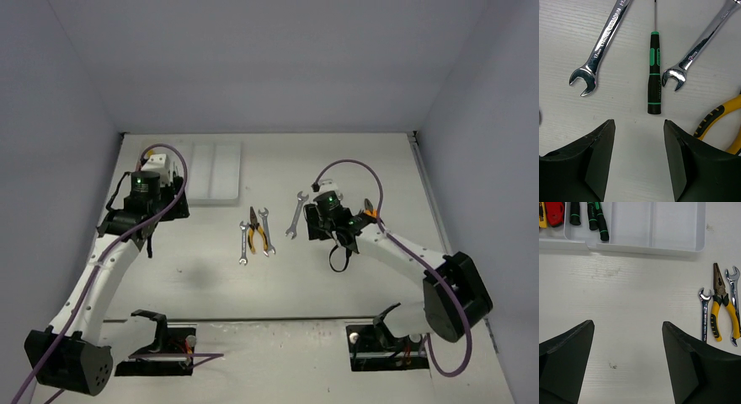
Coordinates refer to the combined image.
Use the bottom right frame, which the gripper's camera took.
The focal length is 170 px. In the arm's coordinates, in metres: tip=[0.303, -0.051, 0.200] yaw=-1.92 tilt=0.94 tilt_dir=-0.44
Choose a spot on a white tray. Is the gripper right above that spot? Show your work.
White tray: at (678, 244)
Where the gripper would land: (620, 318)
Gap right in the image ~ 0.117 m
Gap up in the image ~ 0.154 m
Image right, in the arm's axes = (cos(yaw), sin(yaw)) = (cos(-1.92), sin(-1.92)) = (-0.342, -0.940)
Image up, in the arm's axes = (-sin(yaw), cos(yaw)) = (0.940, -0.342)
Move = gap right * image right + gap up * image up = 0.117 * (-0.342, -0.940) + 0.154 * (0.940, -0.342) = (0.105, -0.163) m
New position = tip + move = (0.303, -0.051) + (0.105, -0.163) = (0.408, -0.214) m
Distance to move = sqrt(0.105**2 + (-0.163)**2) = 0.194 m
Lined up (within 0.02 m)? 0.194 >= 0.02, so no
